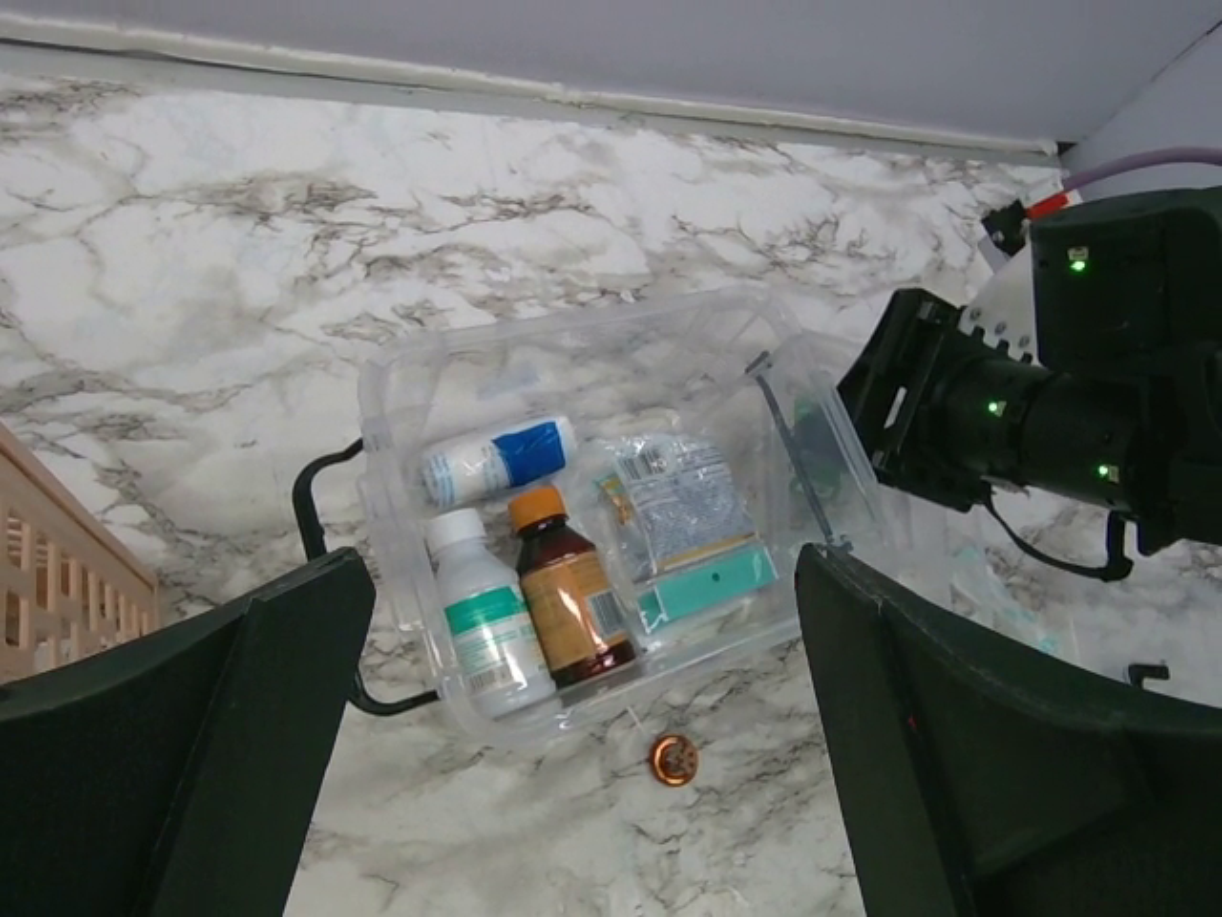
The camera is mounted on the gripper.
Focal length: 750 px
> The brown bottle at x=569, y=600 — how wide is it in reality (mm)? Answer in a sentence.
The width of the brown bottle at x=569, y=600 is 41 mm.
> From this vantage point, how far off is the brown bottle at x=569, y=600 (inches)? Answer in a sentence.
The brown bottle at x=569, y=600 has a depth from the camera of 14.4 in.
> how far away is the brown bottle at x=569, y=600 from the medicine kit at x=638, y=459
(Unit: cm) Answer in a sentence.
The estimated distance from the brown bottle at x=569, y=600 to the medicine kit at x=638, y=459 is 8.7 cm.
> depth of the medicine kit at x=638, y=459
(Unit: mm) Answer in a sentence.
The range from the camera to the medicine kit at x=638, y=459 is 406 mm.
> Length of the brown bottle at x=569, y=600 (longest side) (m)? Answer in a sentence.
Measured along its longest side, the brown bottle at x=569, y=600 is about 0.099 m.
